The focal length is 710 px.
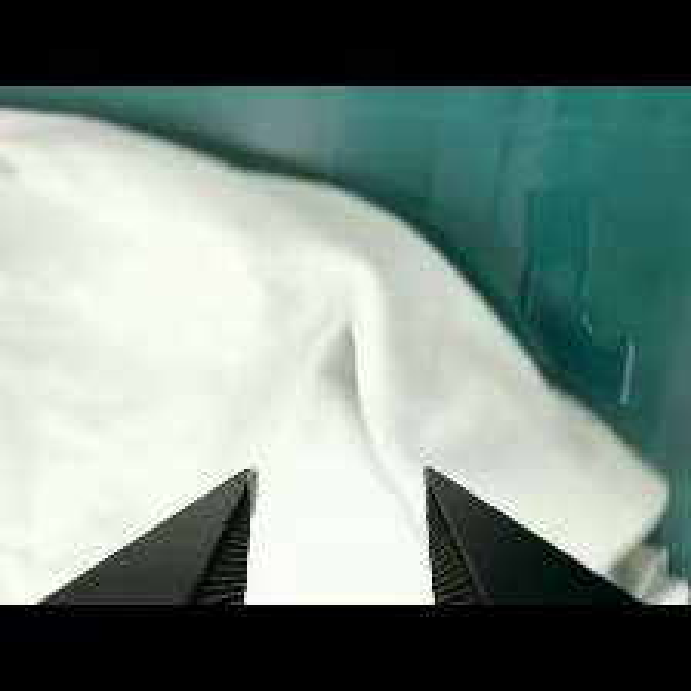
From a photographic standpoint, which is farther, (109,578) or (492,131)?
(492,131)

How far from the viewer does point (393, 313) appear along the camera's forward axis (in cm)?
26.1

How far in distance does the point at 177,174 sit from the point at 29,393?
0.424 feet

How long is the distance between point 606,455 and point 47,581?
0.881ft

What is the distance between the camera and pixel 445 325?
265mm

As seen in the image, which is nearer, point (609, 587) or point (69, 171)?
point (609, 587)

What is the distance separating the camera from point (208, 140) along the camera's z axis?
29.1cm

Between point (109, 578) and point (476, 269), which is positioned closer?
point (109, 578)

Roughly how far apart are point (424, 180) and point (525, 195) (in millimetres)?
38

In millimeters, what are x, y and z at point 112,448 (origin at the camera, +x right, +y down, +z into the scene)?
(-87, 30, 330)

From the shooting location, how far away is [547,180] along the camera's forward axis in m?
0.26

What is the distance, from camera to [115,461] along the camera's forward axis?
0.33 meters

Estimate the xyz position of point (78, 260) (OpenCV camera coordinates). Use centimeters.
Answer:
(-9.7, -5.4, 31.1)

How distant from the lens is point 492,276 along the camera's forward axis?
0.895ft

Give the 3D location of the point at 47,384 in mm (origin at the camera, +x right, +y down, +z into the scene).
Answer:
(-118, 0, 331)

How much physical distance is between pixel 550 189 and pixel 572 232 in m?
0.02

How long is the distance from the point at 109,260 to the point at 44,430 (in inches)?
3.56

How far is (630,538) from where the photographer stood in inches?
10.28

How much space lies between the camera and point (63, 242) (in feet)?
1.01

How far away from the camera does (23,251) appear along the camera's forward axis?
0.31 meters

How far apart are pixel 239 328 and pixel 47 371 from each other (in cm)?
10.0
